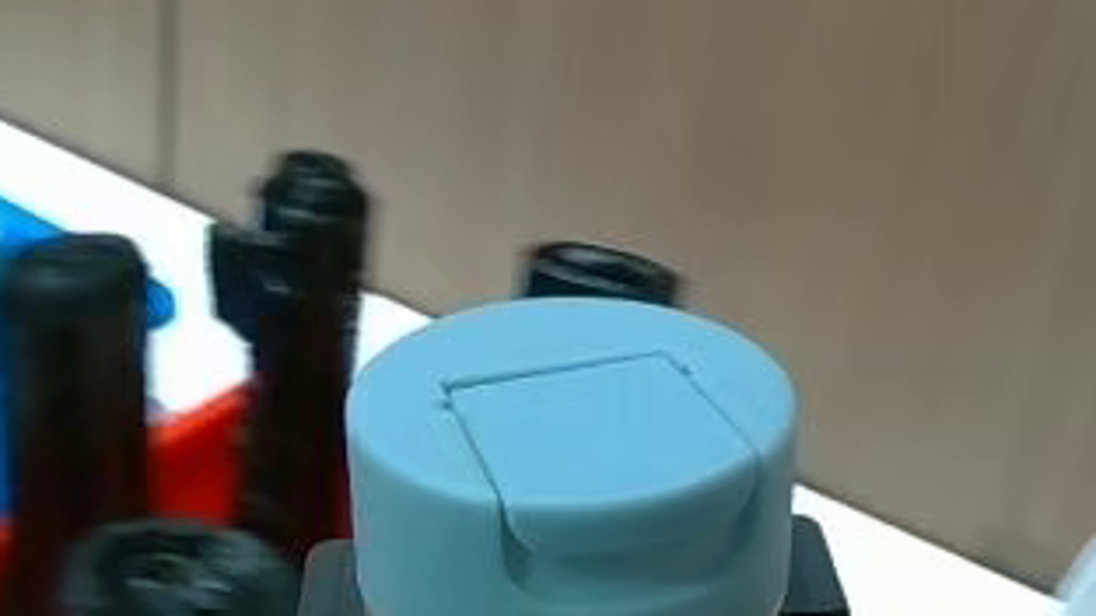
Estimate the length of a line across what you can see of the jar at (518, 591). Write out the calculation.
Actual span ≈ 4.2 cm
Edge pixels: (364, 604), (786, 570)
Span in the image = √((786 - 364)² + (604 - 570)²) = 423 px
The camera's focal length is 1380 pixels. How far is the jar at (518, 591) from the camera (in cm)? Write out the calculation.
Depth = focal length × actual span / span in the image = 1380 × 4.2 / 423 = 13.7 cm
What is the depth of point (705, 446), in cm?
12.9
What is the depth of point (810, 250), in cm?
56.1
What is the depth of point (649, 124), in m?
0.585
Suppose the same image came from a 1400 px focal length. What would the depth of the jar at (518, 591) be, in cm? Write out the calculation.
Depth = focal length × actual span / span in the image = 1400 × 4.2 / 423 = 13.9 cm
